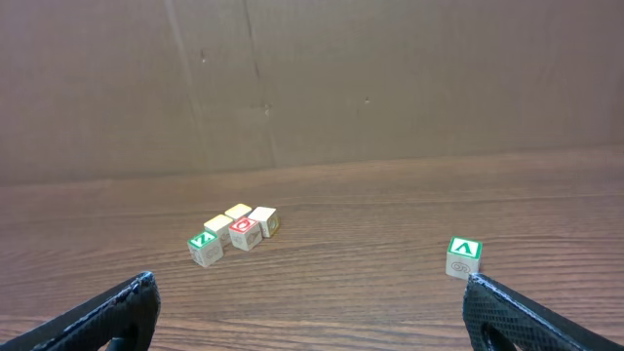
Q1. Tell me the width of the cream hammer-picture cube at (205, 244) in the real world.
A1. 3.8 centimeters

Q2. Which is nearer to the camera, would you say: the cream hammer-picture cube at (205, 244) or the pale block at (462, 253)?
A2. The pale block

